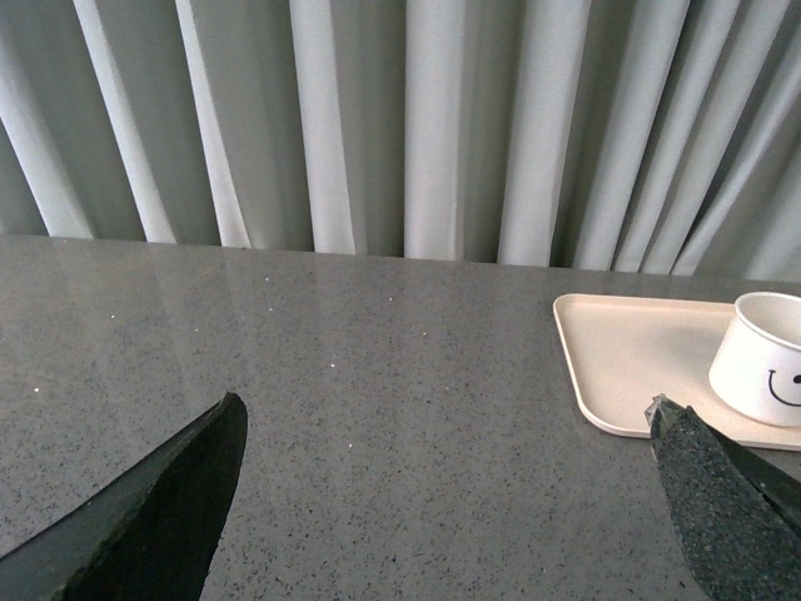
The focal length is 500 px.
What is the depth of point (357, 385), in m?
0.464
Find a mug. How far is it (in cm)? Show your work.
Position in the image: (755, 372)
Opposite edges: (754, 293), (754, 418)
Size in the image = 418 − 293 = 125 px
True size ≈ 10.8 cm
Distance = focal length × true size / size in the image = 500 × 10.8 / 125 = 43.2 cm
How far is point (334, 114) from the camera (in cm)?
58.3
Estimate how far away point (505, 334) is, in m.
0.540
